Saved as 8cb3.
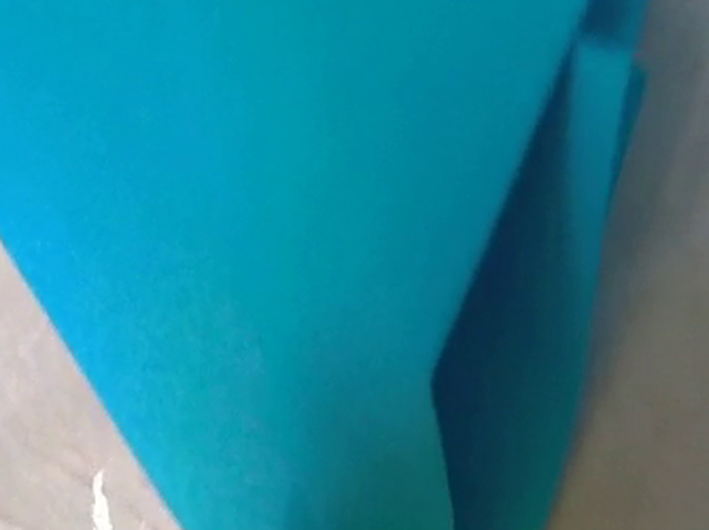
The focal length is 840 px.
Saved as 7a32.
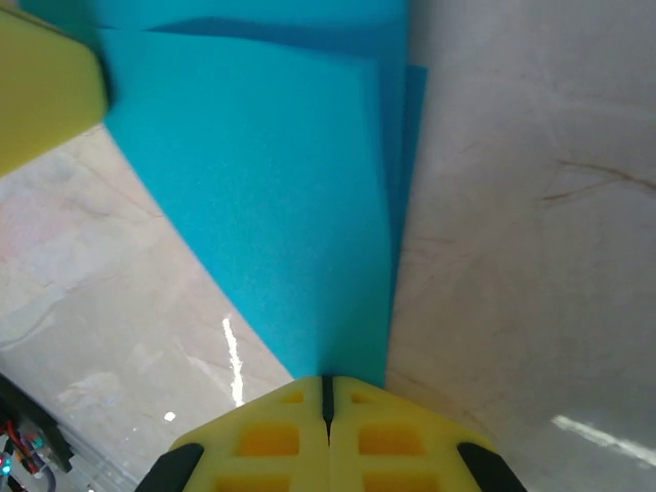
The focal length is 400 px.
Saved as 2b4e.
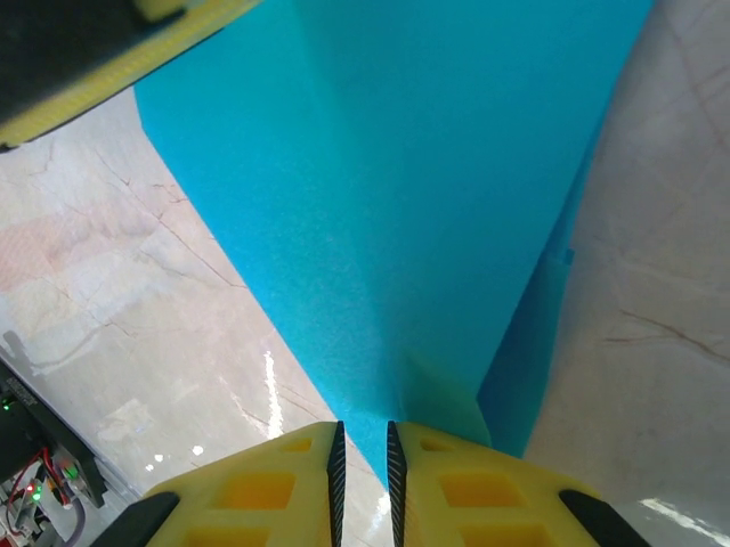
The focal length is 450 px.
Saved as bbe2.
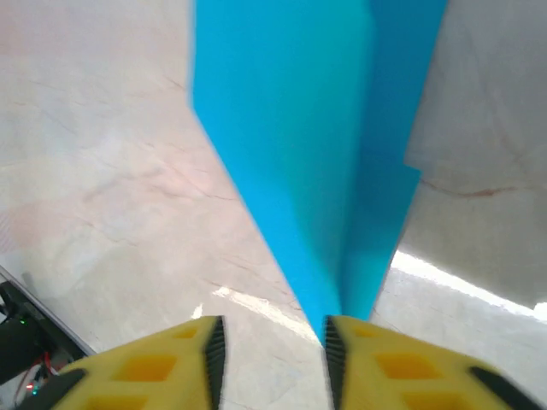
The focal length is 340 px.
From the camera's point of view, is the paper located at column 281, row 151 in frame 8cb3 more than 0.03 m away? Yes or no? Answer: Yes
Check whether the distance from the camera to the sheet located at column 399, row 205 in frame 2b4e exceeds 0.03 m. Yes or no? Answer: Yes
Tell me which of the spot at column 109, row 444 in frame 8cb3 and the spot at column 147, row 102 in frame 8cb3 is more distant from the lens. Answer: It's the spot at column 109, row 444 in frame 8cb3.
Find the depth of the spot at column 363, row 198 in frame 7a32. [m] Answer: Approximately 0.063 m.
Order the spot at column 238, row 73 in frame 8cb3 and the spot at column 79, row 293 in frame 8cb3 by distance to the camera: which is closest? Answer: the spot at column 238, row 73 in frame 8cb3
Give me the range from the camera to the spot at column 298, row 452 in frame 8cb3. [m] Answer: That's 0.080 m.
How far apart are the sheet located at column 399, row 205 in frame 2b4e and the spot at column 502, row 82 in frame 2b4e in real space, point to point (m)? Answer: It comes to 0.024 m.
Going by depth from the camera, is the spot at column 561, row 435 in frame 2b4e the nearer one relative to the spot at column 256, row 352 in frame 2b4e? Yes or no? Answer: Yes
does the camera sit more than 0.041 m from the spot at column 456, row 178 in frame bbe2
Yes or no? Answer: Yes
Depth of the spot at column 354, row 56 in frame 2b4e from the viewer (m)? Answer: Its depth is about 0.066 m.
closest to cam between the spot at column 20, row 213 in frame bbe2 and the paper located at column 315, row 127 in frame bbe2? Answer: The paper located at column 315, row 127 in frame bbe2, I think.
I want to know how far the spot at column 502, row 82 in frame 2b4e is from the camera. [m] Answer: Close to 0.056 m.
